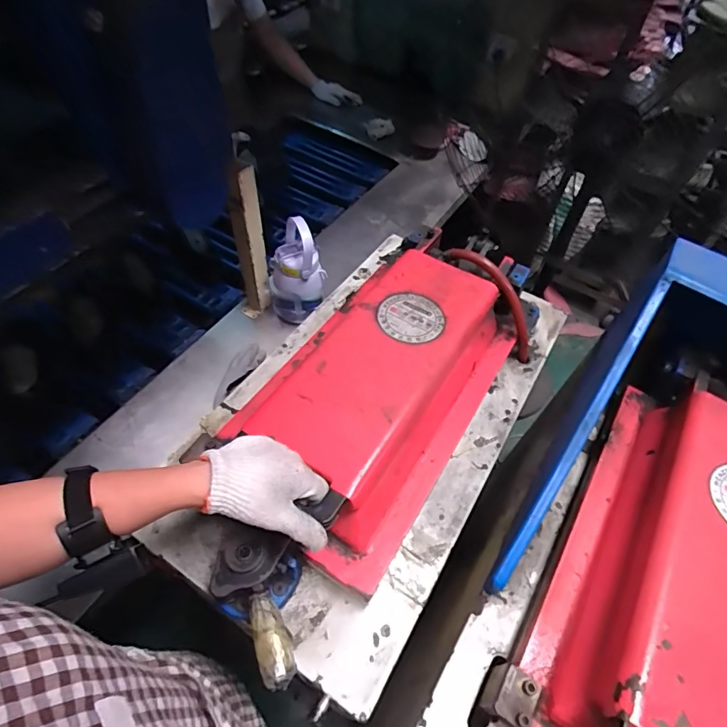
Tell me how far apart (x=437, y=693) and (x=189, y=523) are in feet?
1.16

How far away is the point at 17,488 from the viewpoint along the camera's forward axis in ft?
1.32

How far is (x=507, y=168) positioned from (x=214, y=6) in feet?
3.30

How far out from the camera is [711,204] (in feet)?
6.63

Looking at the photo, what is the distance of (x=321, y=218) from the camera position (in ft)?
4.14

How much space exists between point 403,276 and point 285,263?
0.911 ft

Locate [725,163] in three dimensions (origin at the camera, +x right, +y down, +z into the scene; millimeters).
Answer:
(1519, -838, 1917)

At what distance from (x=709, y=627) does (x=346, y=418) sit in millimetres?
414

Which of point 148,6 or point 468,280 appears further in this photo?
point 468,280

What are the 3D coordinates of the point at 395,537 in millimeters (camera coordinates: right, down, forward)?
(38, 211, 556)

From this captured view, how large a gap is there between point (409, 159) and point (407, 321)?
0.94m

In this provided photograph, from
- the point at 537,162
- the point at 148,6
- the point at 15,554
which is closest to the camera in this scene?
the point at 15,554

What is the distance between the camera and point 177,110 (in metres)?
0.77

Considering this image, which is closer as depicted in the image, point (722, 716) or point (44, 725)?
point (44, 725)

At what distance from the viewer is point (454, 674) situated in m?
0.52

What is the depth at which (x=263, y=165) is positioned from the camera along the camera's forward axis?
50.07 inches

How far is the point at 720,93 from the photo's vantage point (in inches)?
54.33

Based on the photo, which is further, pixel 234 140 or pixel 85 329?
pixel 234 140

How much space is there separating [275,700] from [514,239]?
5.207 feet

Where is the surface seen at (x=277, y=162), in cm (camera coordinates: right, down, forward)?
(-24.3, -57.2, 129.9)

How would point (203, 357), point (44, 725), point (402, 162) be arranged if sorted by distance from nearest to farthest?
point (44, 725) → point (203, 357) → point (402, 162)

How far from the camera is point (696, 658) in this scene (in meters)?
0.42

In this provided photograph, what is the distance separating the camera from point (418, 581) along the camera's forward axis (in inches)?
22.59
